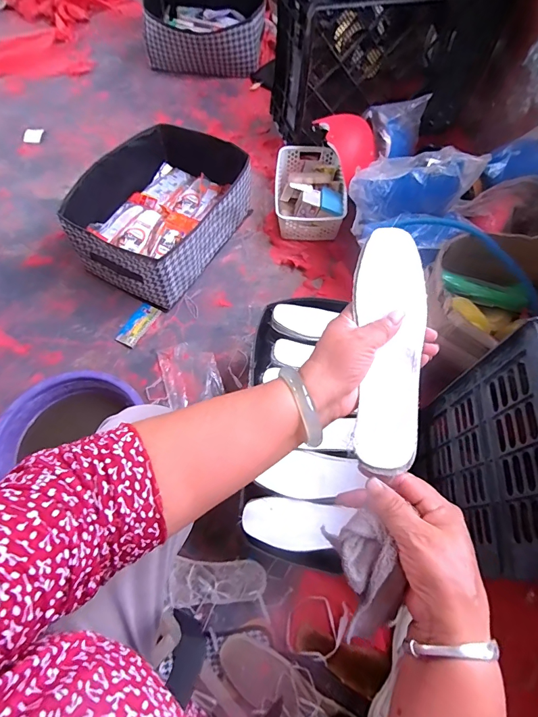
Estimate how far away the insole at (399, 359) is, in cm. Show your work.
Edges: (388, 227), (388, 475)
True size ≈ 22.5 cm
Size in pixels = 475 - 227 = 248 px
Focal length ≈ 390 px
Distance = focal length · true size / size in pixels = 390 · 22.5 / 248 = 35.4 cm
